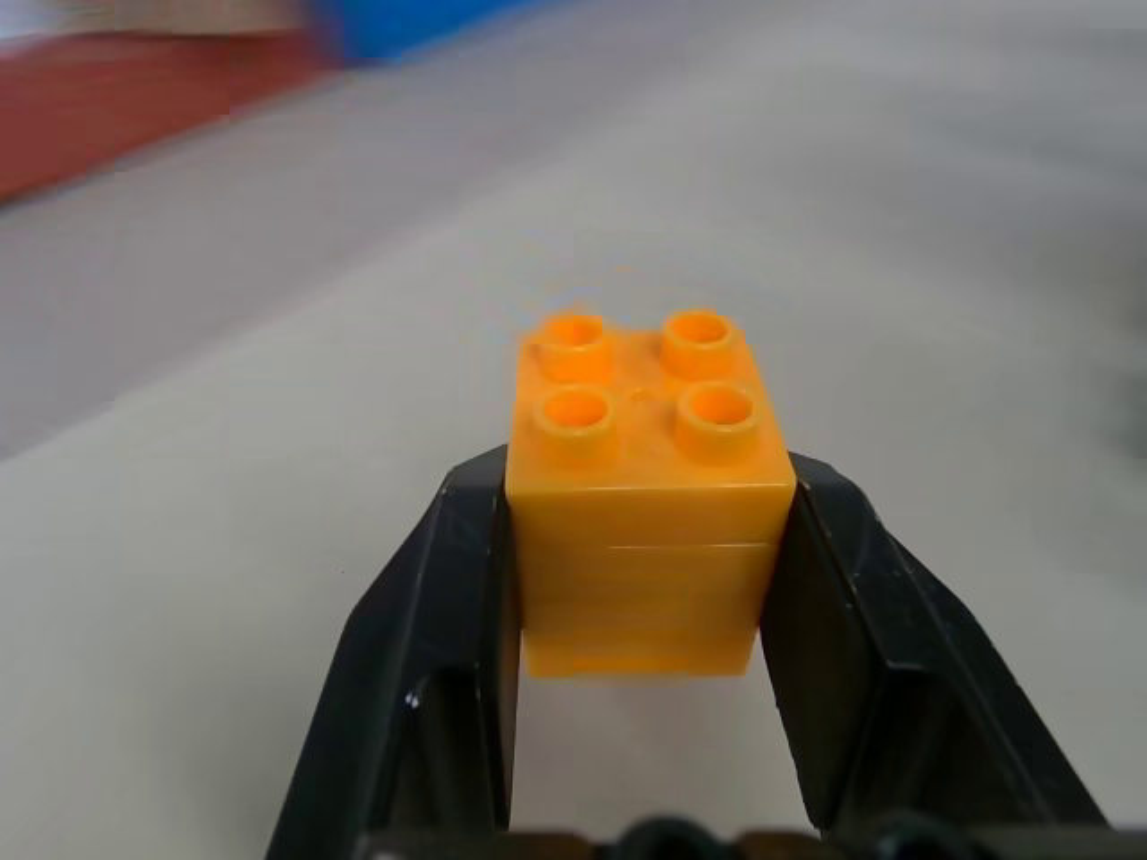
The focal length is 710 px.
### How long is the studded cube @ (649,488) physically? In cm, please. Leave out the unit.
4.5

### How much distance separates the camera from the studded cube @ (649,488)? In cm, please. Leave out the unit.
7.5

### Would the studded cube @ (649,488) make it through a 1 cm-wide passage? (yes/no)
No.

